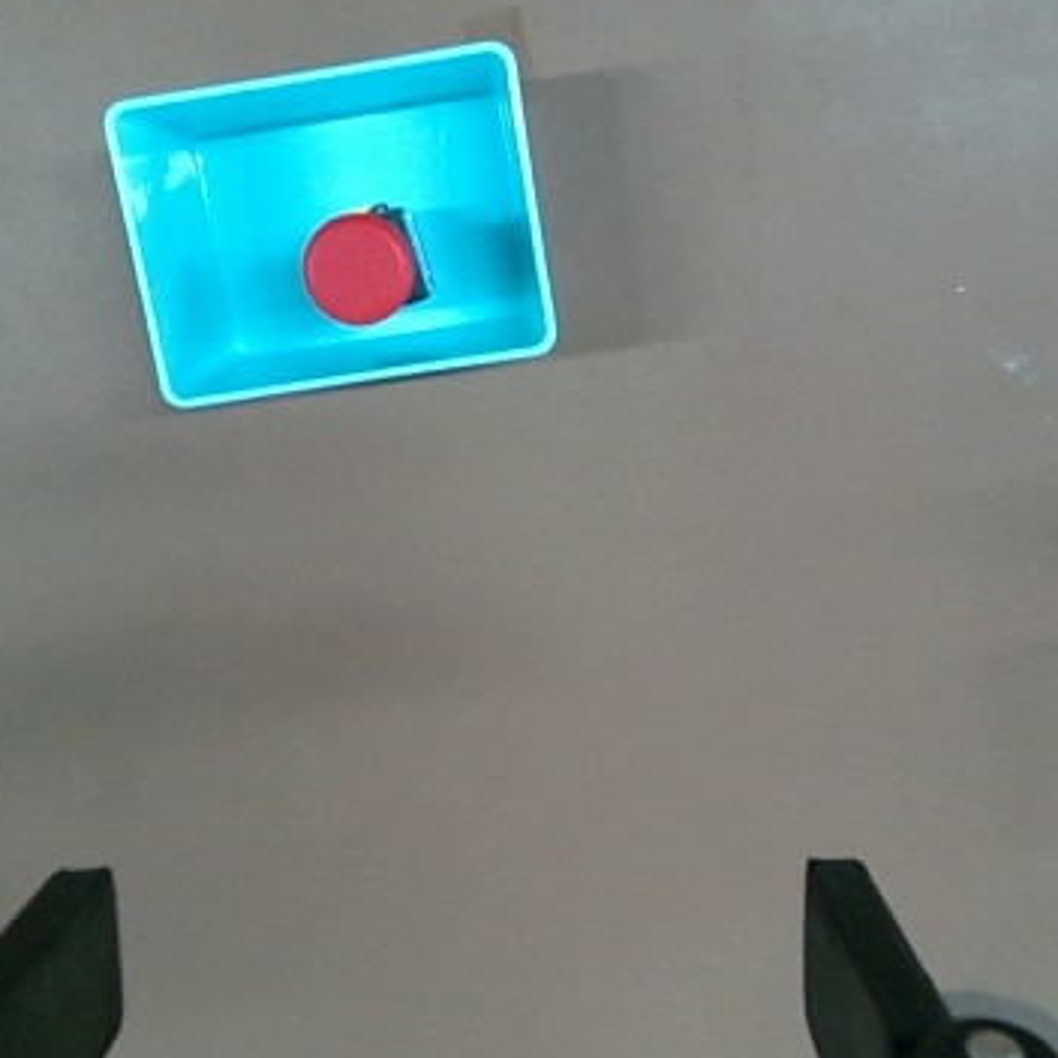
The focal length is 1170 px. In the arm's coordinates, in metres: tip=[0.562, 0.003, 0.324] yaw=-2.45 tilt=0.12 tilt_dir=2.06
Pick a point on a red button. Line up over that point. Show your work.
Red button: pixel (362, 266)
Spot straight below the gripper: (537, 433)
Gap right in the picture: about -0.057 m
Gap up in the picture: about 0.075 m
Picture right, in the arm's axes = (cos(yaw), sin(yaw)) = (cos(-2.45), sin(-2.45)) = (-0.770, -0.638)
Picture up, in the arm's axes = (-sin(yaw), cos(yaw)) = (0.638, -0.770)
Move = gap right * picture right + gap up * picture up = -0.057 * (-0.770, -0.638) + 0.075 * (0.638, -0.770) = (0.092, -0.021) m
Target = tip + move = (0.562, 0.003) + (0.092, -0.021) = (0.654, -0.018) m
Length of the move = sqrt(0.092^2 + (-0.021)^2) = 0.094 m
Lined up to begin with (within 0.02 m)? 0.094 >= 0.02, so no
